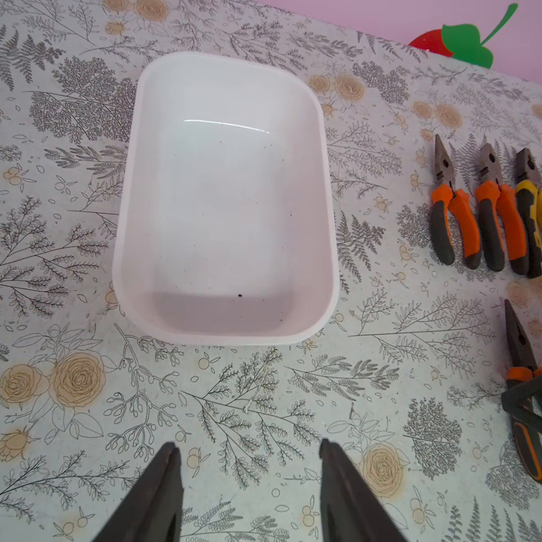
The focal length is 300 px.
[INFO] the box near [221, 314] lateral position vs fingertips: left by 3.3 centimetres
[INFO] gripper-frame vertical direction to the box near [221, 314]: down
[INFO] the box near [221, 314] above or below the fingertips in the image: above
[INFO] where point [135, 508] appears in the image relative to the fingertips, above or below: below
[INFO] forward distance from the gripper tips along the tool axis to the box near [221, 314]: 15.8 centimetres
